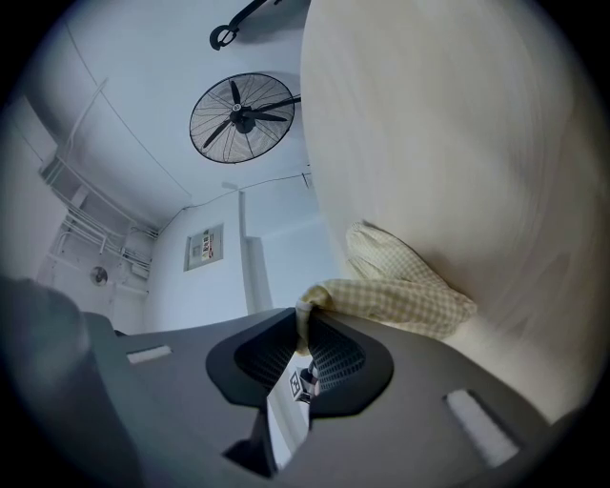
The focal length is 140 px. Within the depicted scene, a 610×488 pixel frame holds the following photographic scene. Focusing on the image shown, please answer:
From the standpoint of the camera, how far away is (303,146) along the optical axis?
1.396m

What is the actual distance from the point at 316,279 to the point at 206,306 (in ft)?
3.335

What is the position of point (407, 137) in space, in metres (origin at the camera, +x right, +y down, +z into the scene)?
(0.094, -0.094, 0.100)

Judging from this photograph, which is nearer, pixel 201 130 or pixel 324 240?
pixel 201 130

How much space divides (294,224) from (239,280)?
721 mm

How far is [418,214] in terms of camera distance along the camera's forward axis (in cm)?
12.4

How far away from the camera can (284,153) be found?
1419mm

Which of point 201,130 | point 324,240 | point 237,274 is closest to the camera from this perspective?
point 201,130

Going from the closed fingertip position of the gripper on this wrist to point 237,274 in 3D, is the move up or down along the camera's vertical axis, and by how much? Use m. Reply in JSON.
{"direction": "down", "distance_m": 0.250}

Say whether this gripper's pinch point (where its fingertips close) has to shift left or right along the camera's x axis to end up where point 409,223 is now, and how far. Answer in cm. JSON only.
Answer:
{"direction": "right", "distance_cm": 12.3}

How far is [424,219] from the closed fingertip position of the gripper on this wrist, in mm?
144

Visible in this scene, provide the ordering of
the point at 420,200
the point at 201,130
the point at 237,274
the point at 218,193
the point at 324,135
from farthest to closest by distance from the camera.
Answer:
the point at 218,193 > the point at 237,274 > the point at 201,130 > the point at 324,135 > the point at 420,200

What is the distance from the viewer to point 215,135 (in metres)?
0.764

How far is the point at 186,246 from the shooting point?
1.396 m

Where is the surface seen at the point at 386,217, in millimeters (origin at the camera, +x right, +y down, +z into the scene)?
(111, -30, 184)

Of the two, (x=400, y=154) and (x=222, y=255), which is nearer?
(x=400, y=154)

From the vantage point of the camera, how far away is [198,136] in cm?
74.3

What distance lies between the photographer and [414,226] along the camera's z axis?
13.6 cm

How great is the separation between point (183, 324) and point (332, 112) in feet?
5.879

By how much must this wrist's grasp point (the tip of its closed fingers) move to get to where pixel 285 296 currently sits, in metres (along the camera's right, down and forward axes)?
(-0.166, 0.425, 1.039)

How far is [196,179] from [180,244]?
31.54 inches

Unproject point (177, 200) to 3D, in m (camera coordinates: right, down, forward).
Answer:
(-1.687, -0.512, 1.490)

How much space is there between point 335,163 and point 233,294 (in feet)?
3.931

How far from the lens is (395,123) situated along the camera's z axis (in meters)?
0.105

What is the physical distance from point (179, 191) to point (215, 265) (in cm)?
112.4

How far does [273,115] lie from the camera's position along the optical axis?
789mm

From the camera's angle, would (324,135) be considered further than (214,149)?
No
